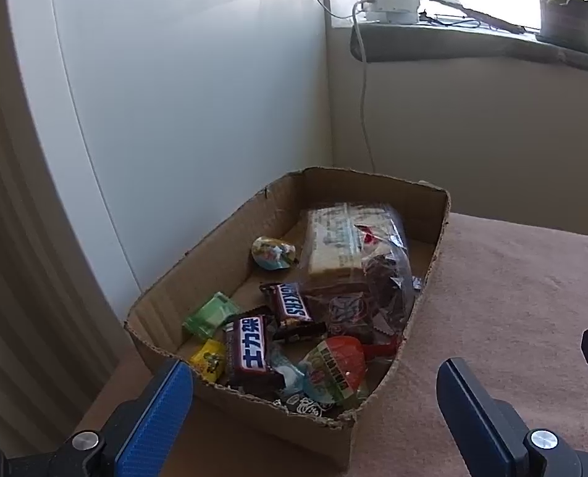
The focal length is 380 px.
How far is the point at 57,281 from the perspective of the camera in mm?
285

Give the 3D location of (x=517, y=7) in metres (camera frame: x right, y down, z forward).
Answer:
(0.788, -0.861, 1.012)

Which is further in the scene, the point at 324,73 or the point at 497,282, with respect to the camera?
the point at 324,73

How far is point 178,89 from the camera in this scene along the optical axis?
0.328 m

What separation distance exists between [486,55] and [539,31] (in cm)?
18.4

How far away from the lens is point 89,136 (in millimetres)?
240

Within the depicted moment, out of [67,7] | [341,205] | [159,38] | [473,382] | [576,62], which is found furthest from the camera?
[576,62]

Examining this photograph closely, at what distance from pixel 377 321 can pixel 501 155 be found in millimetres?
626

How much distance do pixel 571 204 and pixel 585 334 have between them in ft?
2.495

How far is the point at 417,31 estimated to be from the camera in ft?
2.096

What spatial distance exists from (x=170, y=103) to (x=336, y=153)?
55.9cm

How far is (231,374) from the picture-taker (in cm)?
23.4

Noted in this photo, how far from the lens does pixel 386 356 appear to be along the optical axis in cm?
24.0

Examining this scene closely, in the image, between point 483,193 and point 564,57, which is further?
point 483,193

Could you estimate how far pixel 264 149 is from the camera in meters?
0.523

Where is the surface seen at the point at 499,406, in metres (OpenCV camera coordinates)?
(0.051, 0.041, 0.078)

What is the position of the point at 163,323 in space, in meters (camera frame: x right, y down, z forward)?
(-0.098, 0.063, 0.268)

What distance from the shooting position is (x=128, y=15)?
0.804 ft

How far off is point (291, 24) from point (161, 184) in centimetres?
38.2

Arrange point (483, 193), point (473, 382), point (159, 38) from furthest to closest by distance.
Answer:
point (483, 193) → point (159, 38) → point (473, 382)

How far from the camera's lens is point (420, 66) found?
672mm

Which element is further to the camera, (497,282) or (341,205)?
(341,205)

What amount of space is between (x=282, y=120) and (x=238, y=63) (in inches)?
6.36
